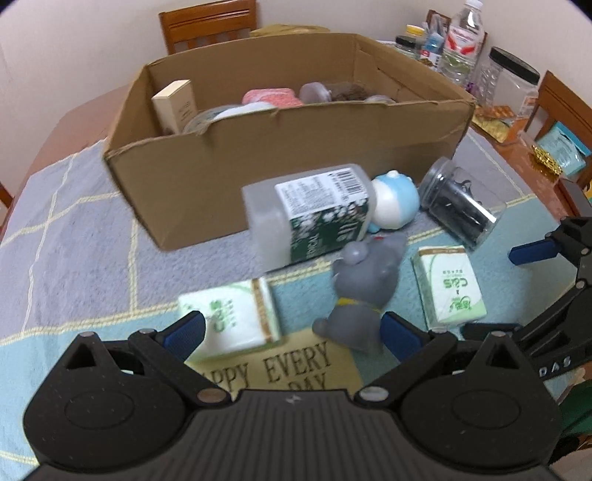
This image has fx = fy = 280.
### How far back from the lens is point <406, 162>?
8.2 in

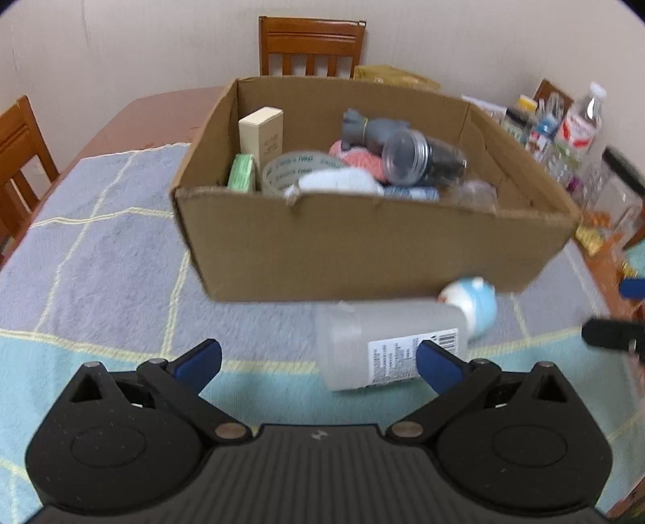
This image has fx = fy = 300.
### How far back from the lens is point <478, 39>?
32.5 in

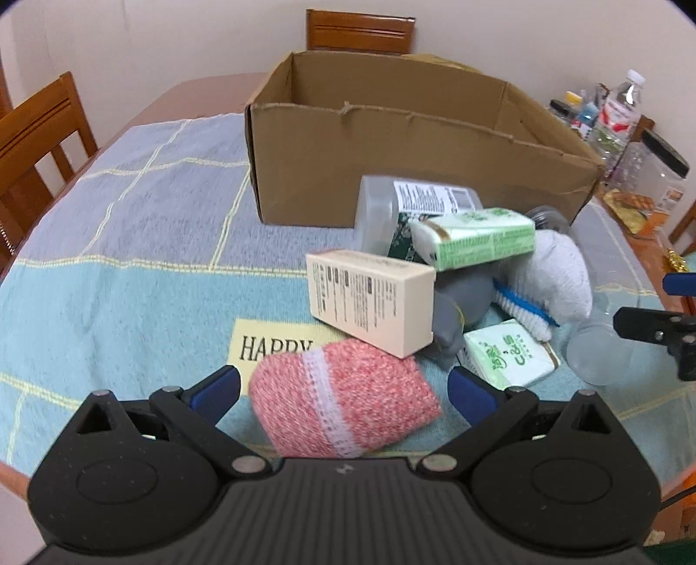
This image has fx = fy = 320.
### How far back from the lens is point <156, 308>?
8.0 in

